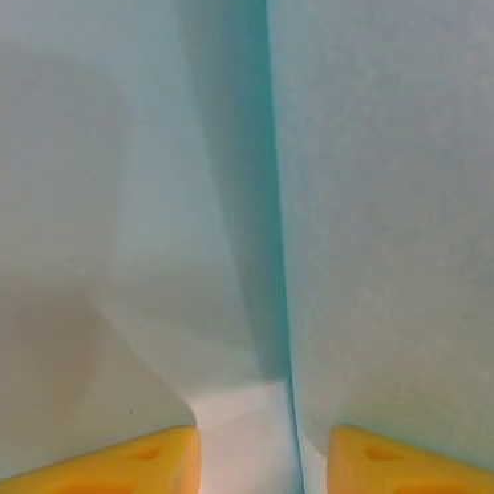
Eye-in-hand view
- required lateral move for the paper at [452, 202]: Right
